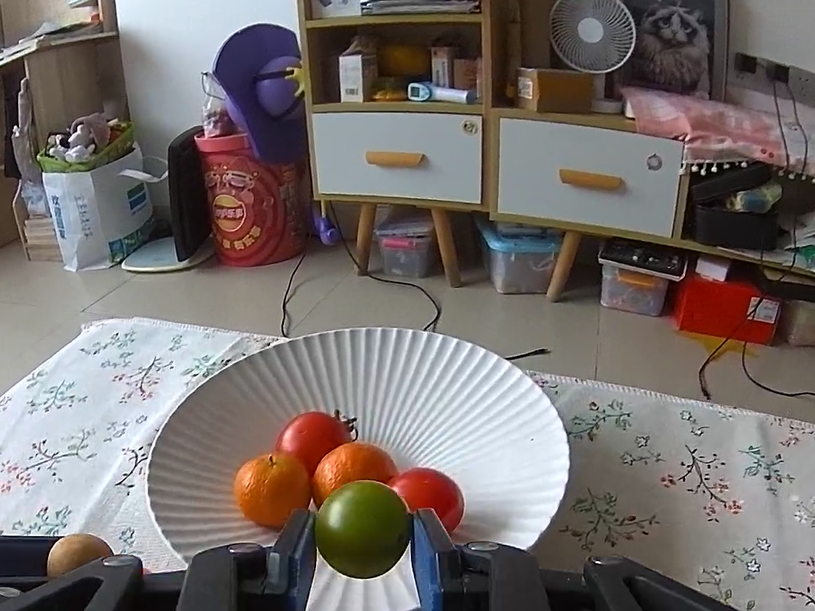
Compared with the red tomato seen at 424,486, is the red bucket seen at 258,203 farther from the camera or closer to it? farther
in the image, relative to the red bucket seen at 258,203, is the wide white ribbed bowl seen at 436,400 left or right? right
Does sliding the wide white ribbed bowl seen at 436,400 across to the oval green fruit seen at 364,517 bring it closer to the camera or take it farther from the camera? closer
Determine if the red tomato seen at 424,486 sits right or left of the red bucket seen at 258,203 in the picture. right
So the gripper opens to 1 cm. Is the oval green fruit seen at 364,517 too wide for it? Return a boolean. true
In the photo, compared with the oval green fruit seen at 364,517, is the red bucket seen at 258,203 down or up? up
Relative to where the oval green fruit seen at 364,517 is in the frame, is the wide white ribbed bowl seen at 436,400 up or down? up
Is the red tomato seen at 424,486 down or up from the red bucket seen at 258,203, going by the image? down
